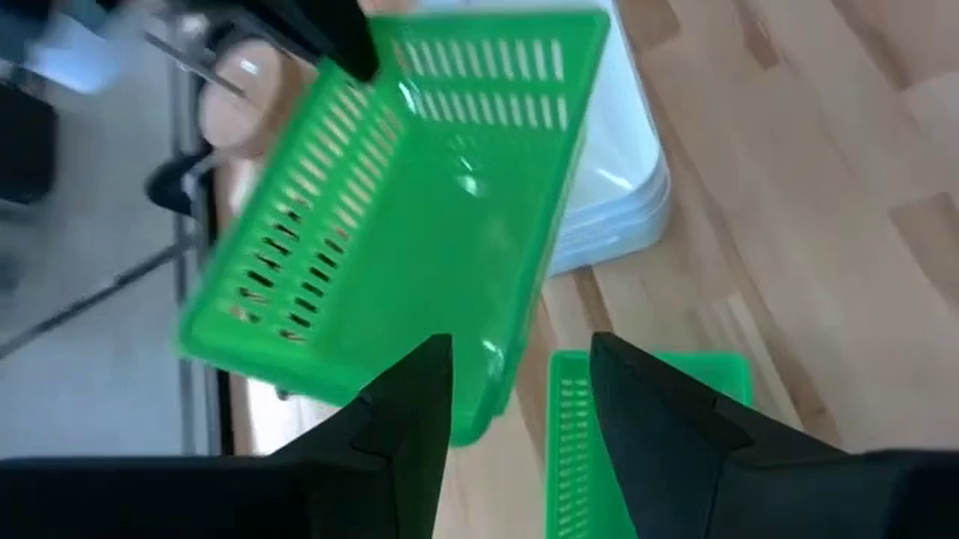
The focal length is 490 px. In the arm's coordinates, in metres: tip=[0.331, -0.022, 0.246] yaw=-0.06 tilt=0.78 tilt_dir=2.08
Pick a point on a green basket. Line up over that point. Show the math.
Green basket: pixel (384, 249)
Where the gripper would land: (676, 396)
Error right in the picture: about -0.090 m
Error up in the picture: about 0.059 m
Picture right, in the arm's axes = (cos(yaw), sin(yaw)) = (cos(-0.06), sin(-0.06)) = (0.998, -0.060)
Picture up, in the arm's axes = (-sin(yaw), cos(yaw)) = (0.060, 0.998)
Move = error right * picture right + error up * picture up = -0.090 * (0.998, -0.060) + 0.059 * (0.060, 0.998) = (-0.086, 0.064) m
New position = tip + move = (0.331, -0.022) + (-0.086, 0.064) = (0.245, 0.042) m
Length of the move = sqrt((-0.086)^2 + 0.064^2) = 0.107 m
Lined up before the move (within 0.02 m)? 0.107 >= 0.02, so no
